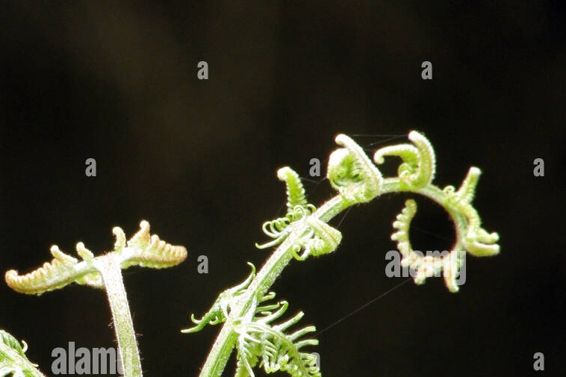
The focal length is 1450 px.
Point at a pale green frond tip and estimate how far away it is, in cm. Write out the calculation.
Location: (92, 264)
Edges: (7, 284), (185, 248)
Size in pixels = √((185 - 7)² + (284 - 248)²) = 182 px
Actual size ≈ 2.8 cm
Depth = focal length · actual size / size in pixels = 1450 · 2.8 / 182 = 22.3 cm
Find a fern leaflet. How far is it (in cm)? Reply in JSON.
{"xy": [279, 352], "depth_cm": 21.0}
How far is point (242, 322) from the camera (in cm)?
21.2
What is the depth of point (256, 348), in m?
0.211
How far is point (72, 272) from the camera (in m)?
0.222
